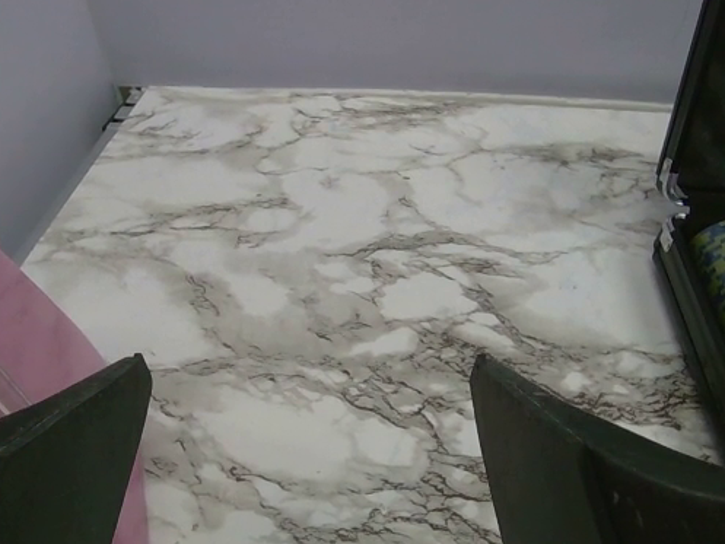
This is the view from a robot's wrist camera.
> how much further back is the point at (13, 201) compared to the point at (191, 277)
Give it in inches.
~2.5 inches
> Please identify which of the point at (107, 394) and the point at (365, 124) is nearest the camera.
the point at (107, 394)
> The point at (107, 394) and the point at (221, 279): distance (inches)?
~9.7 inches
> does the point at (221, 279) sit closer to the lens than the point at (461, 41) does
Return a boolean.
true
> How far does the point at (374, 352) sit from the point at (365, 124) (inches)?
~9.7 inches
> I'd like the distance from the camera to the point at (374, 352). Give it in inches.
~12.7 inches
